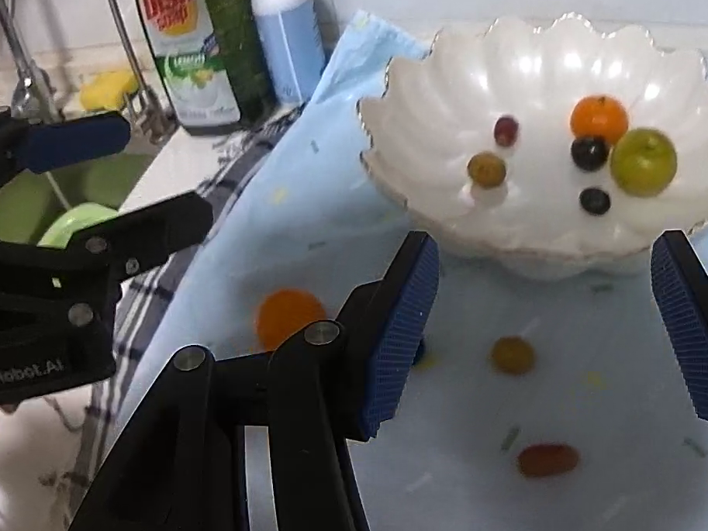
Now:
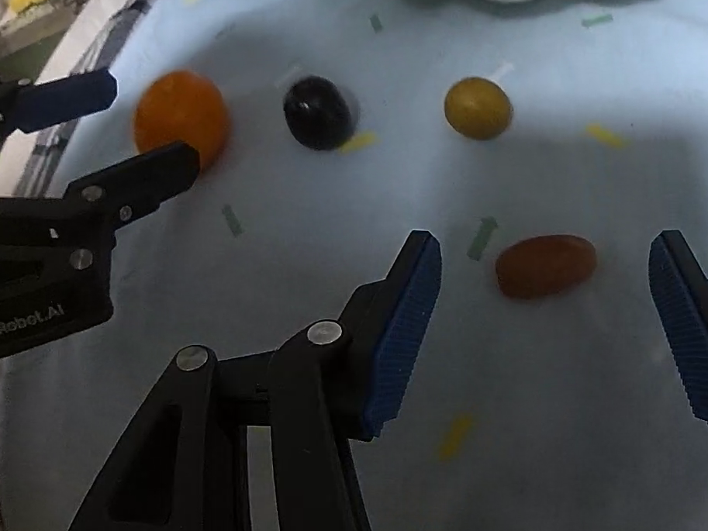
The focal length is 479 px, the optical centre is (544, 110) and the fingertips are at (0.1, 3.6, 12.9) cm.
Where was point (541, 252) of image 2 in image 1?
[549, 452]
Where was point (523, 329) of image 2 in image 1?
[533, 493]
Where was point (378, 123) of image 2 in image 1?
[438, 353]
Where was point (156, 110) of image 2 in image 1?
[276, 320]
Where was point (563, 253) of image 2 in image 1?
[563, 454]
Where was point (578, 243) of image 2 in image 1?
[573, 450]
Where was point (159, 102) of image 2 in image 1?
[279, 314]
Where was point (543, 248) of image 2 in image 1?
[550, 450]
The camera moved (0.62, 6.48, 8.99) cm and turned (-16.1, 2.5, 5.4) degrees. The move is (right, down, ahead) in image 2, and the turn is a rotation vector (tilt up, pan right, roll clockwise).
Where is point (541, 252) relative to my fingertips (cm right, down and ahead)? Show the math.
Match in image 1: (549, 452)
Lens distortion: too large to triangulate
Depth by eye ≈ 13.3 cm
Right of the camera ≈ -0.1 cm
Down from the camera ≈ 4.1 cm
Offset = (right, down, depth) − fingertips = (-0.1, 4.1, 13.3) − (0.1, 3.6, 12.9) = (-0.2, 0.5, 0.4) cm
Between the fingers? yes
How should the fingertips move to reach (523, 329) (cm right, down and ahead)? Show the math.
Match in image 1: (533, 493)
Lens distortion: too large to triangulate
Depth by eye ≈ 12.8 cm
Right of the camera ≈ -0.6 cm
Down from the camera ≈ 6.3 cm
Offset = (right, down, depth) − fingertips = (-0.6, 6.3, 12.8) − (0.1, 3.6, 12.9) = (-0.7, 2.7, -0.1) cm
Between the fingers? no
